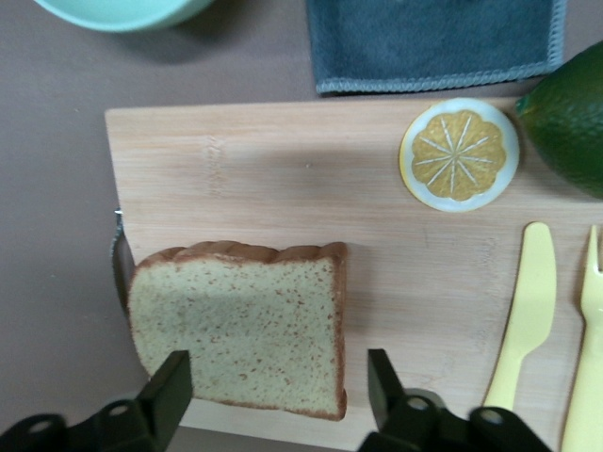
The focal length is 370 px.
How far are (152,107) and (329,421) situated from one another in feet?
0.796

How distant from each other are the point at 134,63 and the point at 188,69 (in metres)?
0.035

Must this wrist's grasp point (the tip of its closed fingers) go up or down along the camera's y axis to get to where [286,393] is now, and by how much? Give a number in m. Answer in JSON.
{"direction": "down", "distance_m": 0.048}

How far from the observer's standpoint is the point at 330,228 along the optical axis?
216mm

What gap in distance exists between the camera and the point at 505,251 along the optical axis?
20.1 centimetres

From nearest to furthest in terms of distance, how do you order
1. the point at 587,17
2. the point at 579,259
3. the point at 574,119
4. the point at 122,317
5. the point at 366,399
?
the point at 574,119, the point at 587,17, the point at 579,259, the point at 366,399, the point at 122,317

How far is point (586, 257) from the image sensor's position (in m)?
0.193

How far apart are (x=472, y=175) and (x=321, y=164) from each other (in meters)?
0.080

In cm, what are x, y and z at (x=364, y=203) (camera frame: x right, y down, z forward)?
(3.4, -1.3, 20.8)

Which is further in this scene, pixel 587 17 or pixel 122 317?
pixel 122 317

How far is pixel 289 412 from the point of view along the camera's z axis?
263 mm

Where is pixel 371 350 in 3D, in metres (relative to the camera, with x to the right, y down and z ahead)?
(0.027, 0.049, 0.146)

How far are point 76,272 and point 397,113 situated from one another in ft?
0.827

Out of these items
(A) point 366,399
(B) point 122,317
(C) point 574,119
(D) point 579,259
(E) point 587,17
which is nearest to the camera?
(C) point 574,119

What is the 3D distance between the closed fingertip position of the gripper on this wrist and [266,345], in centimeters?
6.8

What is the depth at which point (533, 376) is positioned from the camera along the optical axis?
21.8 cm

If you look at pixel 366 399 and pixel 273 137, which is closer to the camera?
pixel 273 137

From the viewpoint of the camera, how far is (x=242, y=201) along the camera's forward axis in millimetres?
222

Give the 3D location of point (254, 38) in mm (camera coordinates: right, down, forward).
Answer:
(-27, -106, 203)

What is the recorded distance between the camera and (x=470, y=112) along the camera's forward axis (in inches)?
7.13

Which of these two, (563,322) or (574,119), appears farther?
(563,322)

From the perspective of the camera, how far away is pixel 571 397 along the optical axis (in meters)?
0.218

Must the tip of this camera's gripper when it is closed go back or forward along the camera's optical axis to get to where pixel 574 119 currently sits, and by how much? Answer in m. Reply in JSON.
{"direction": "back", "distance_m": 0.030}

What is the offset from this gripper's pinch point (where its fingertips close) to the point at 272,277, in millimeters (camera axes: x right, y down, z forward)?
(-7, -31, 50)

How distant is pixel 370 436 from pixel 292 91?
176 millimetres

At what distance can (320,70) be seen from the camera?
0.192 metres

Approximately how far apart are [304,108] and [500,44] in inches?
4.04
